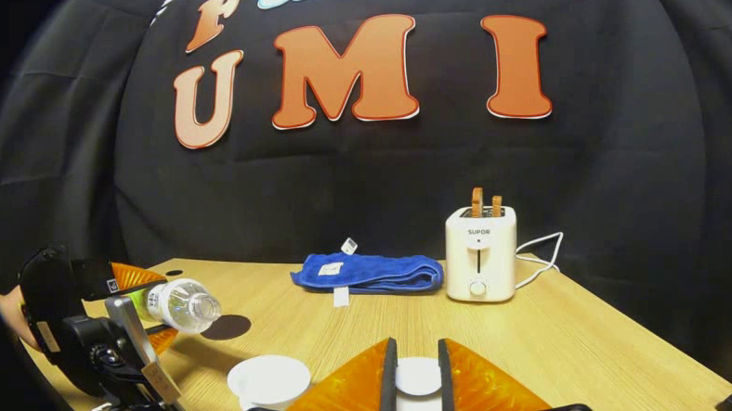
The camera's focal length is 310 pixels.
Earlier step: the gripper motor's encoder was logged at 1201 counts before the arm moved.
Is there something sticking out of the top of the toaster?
Yes, two brown pieces are sticking out of its slots.
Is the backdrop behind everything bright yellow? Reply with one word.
No
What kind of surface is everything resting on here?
A light wooden table
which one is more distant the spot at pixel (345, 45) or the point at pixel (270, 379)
The spot at pixel (345, 45).
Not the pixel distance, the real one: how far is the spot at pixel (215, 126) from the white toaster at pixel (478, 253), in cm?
75.4 centimeters.
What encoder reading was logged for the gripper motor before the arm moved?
1201 counts
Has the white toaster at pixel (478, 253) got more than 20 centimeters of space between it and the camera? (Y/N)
Y.
